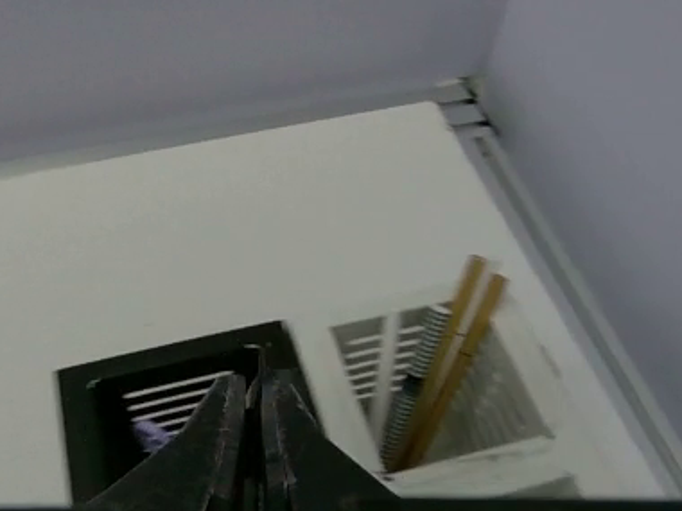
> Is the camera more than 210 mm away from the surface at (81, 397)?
yep
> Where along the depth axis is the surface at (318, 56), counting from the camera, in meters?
0.597 m
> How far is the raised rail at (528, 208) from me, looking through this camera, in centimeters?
58.6 cm
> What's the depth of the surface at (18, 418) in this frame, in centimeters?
41.3 cm
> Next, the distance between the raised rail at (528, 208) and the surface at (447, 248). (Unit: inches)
3.9 in
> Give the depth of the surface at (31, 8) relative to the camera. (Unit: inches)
18.6 in
